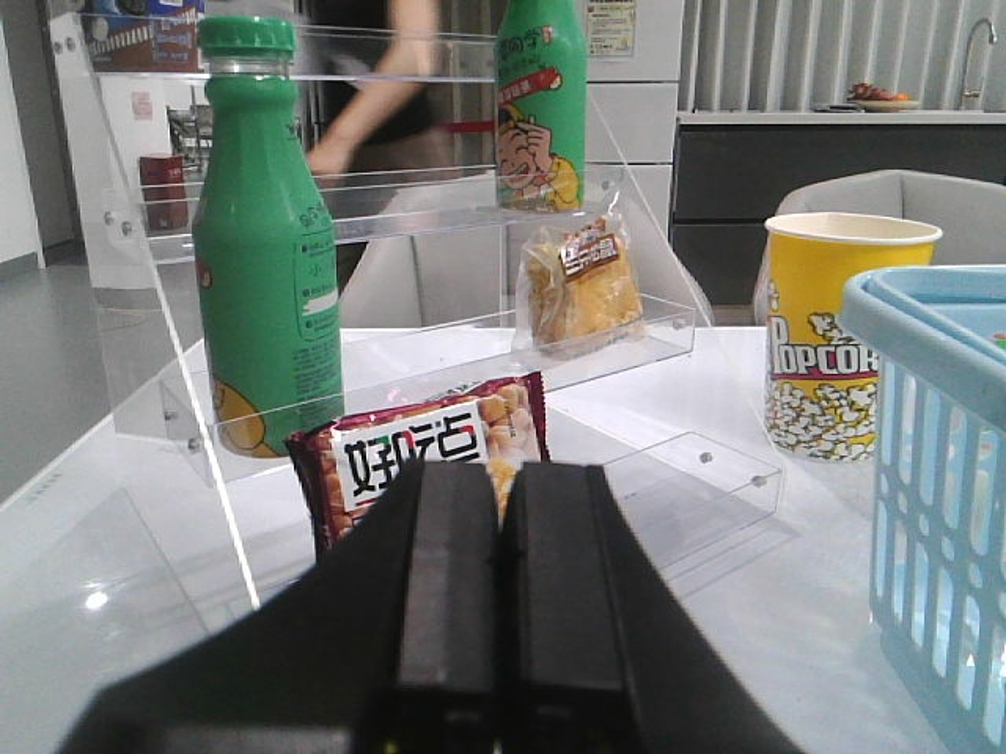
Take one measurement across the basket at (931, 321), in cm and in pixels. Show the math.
Real span ~ 20.7 cm
Opposite edges: (922, 267), (922, 706)
Span in pixels = 706 - 267 = 439 px
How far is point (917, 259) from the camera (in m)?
0.533
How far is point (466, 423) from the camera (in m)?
0.385
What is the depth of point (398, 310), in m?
1.040
